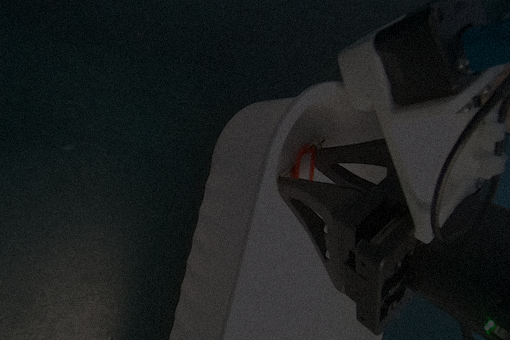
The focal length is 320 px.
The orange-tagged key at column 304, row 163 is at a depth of 23.5 cm.
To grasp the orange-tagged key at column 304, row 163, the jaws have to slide right.
